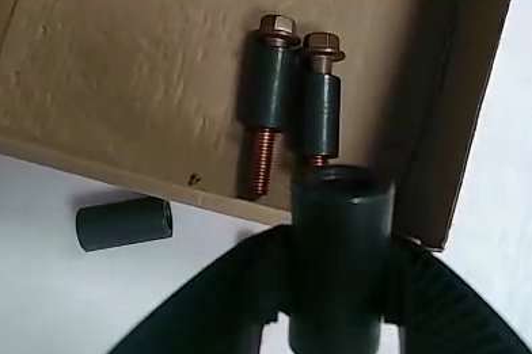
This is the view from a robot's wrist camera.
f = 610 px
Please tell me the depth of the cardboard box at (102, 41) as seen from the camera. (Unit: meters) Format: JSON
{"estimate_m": 0.258}
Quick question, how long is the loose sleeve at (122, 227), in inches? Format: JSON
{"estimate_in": 1.4}
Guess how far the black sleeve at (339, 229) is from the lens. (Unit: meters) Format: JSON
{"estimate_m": 0.123}
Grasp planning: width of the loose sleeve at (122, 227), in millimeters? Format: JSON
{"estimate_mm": 17}
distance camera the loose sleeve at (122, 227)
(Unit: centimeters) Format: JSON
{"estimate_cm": 23.7}
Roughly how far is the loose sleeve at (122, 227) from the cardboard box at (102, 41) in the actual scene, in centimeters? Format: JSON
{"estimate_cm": 8.1}
